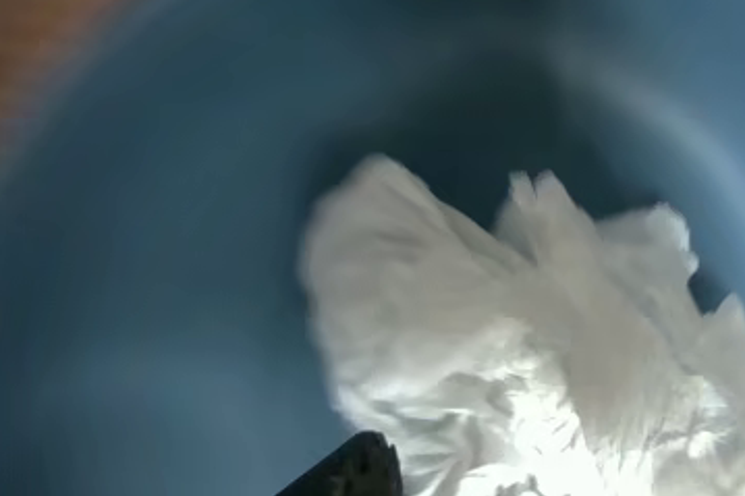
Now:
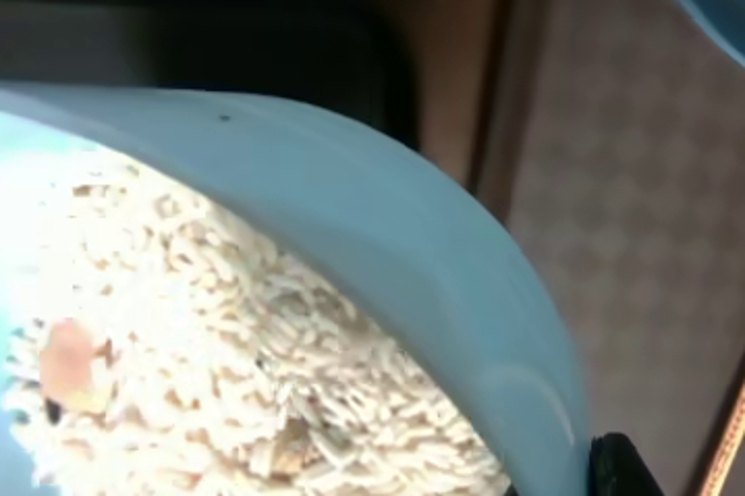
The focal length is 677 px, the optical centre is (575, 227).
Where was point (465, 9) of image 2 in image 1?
out of view
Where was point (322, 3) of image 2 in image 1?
out of view
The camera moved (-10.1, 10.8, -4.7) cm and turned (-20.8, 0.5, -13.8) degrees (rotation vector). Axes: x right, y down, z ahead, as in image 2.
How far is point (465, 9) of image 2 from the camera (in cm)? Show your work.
In image 1: out of view, so can't triangulate
Depth ≈ 20.8 cm
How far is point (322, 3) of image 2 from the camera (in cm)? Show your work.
In image 1: out of view, so can't triangulate
Depth ≈ 19.7 cm
